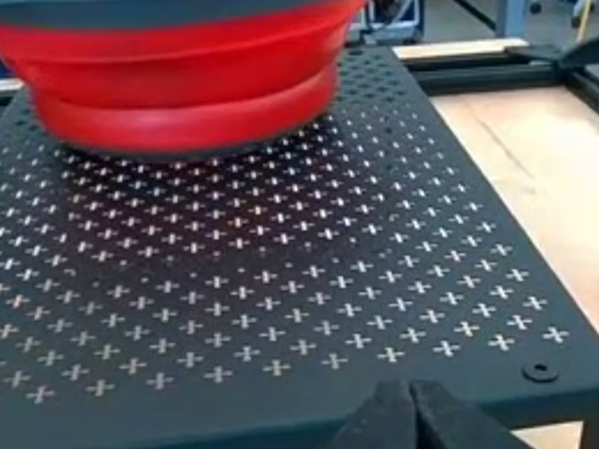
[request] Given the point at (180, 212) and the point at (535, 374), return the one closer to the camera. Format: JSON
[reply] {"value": "point at (535, 374)"}
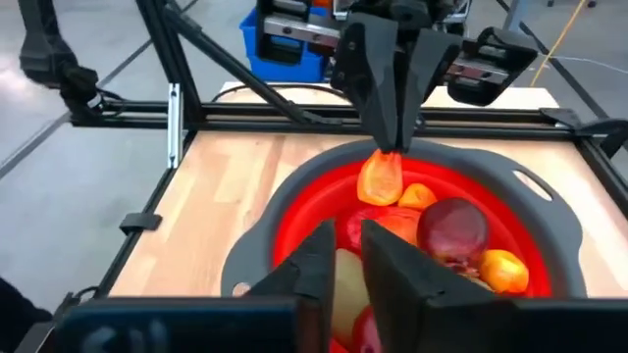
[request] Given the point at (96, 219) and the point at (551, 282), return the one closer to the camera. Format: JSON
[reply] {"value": "point at (551, 282)"}
